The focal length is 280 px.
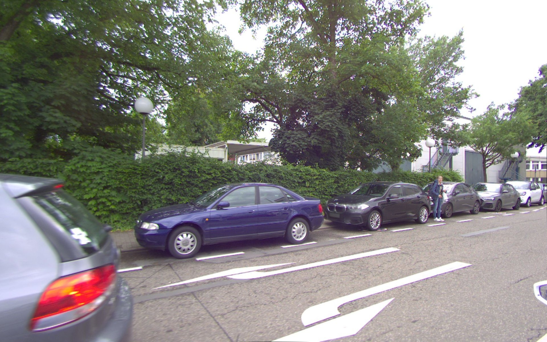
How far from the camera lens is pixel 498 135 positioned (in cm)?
2468

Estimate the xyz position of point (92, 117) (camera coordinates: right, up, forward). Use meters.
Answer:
(-5.92, 1.73, 9.06)

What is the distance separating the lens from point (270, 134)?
1320 centimetres

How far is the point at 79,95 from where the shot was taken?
8008 mm

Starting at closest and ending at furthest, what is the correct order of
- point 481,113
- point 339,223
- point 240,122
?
point 339,223, point 240,122, point 481,113

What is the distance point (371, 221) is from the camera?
8.58 m

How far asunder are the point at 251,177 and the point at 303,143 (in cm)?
316

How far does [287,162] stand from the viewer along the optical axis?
12.1 meters

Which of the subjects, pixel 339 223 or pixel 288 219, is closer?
pixel 288 219

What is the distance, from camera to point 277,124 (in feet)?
45.7

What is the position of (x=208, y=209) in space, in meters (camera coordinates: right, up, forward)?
(-1.36, -0.71, 5.70)

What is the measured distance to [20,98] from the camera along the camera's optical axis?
693 cm

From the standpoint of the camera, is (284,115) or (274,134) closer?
(274,134)

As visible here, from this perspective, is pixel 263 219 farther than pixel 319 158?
No

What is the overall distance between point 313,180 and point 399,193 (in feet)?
11.1

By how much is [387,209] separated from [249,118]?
9998 millimetres

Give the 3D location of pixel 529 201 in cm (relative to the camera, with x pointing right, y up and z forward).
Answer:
(1698, -184, 1874)

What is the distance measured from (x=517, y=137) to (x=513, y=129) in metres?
0.95

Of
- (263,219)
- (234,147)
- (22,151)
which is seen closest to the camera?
(263,219)

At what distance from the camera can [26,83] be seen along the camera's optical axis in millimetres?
9011

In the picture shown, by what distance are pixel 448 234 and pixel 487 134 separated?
75.2ft

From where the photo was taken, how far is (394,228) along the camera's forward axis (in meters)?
8.63

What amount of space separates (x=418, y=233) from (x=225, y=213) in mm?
5429
